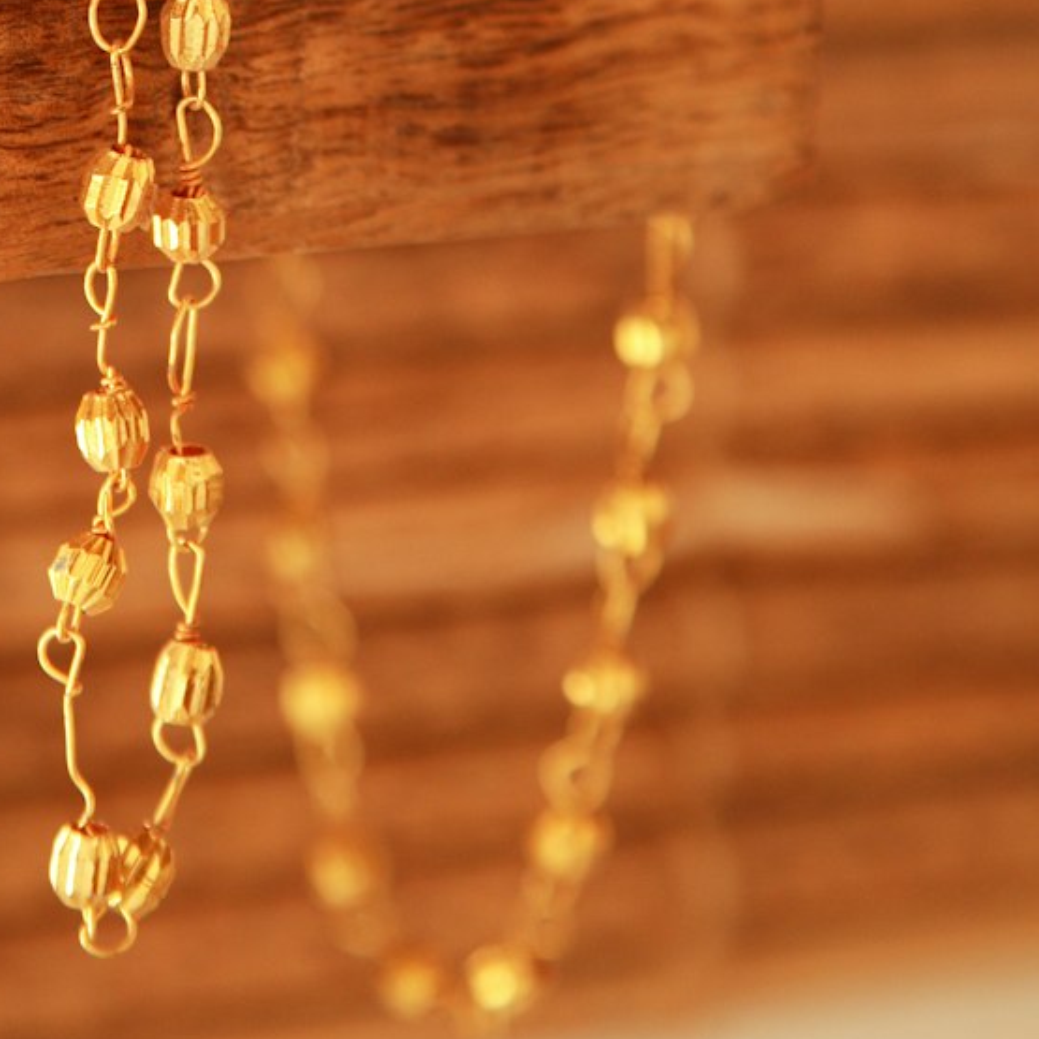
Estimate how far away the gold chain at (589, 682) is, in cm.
100.8
